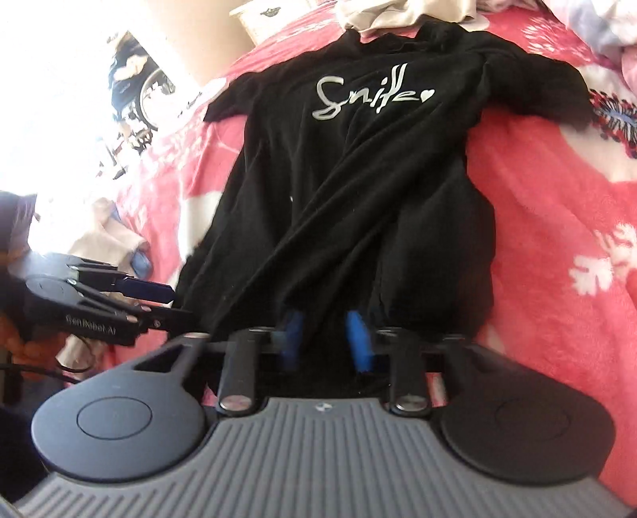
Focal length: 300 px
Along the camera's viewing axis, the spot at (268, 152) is 346 millimetres out.
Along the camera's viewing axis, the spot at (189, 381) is 67 millimetres out.
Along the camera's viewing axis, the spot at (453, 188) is 181 millimetres out.
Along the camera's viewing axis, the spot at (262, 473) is 40 millimetres out.
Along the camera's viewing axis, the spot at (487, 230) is 170 millimetres out.
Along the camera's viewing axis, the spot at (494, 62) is 208 millimetres out.
